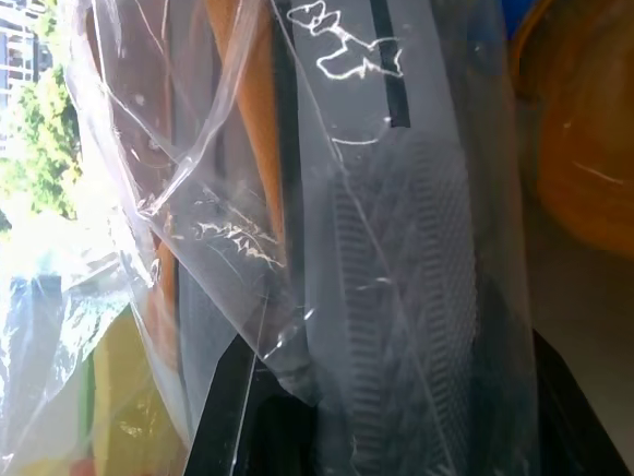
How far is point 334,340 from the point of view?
0.064 m

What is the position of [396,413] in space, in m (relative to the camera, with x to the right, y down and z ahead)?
(0.011, 0.025, 0.061)

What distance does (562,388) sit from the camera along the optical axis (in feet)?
0.216

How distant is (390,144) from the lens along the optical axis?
6.3 cm

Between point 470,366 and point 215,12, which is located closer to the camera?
point 470,366

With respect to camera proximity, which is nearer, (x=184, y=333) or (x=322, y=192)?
(x=322, y=192)

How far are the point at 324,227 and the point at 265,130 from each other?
0.022 m

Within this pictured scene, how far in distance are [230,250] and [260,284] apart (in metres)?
0.012

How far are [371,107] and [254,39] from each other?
2.9 centimetres

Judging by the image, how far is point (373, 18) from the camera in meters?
0.066

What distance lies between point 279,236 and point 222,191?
0.024 m

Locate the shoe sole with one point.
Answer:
(403, 298)

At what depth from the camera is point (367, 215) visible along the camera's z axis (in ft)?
0.206

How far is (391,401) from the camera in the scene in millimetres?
61

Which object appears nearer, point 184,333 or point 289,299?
point 289,299

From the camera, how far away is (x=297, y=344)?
0.223 ft

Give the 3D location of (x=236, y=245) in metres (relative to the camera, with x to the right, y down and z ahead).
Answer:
(-0.015, 0.001, 0.083)

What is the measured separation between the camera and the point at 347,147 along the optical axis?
6.4 centimetres
